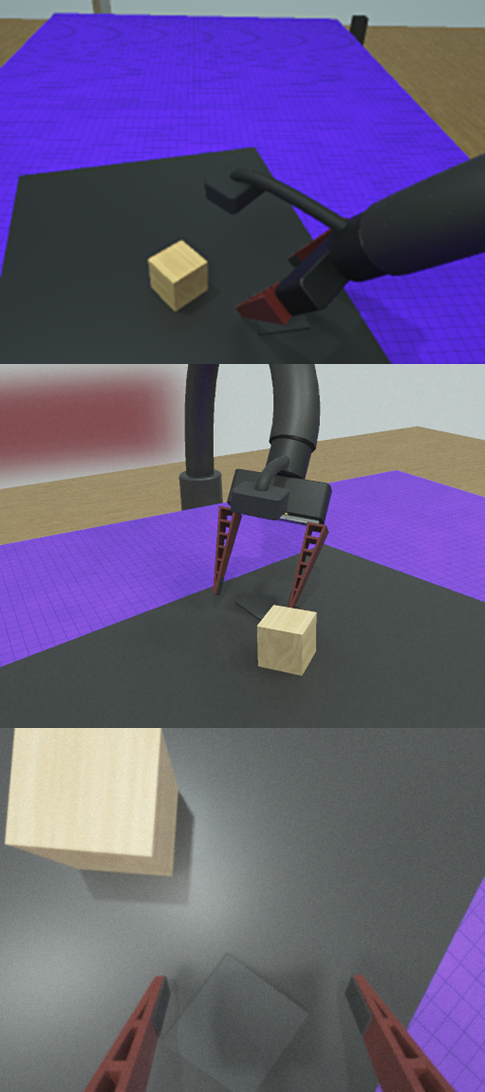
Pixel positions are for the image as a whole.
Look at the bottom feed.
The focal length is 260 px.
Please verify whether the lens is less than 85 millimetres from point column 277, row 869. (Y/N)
N
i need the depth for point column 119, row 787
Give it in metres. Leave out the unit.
0.089
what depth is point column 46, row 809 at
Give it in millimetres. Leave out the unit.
87
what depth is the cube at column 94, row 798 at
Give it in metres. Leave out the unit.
0.088
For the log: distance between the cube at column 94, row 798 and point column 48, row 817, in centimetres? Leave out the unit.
1.6
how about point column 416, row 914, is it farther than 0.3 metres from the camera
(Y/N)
N
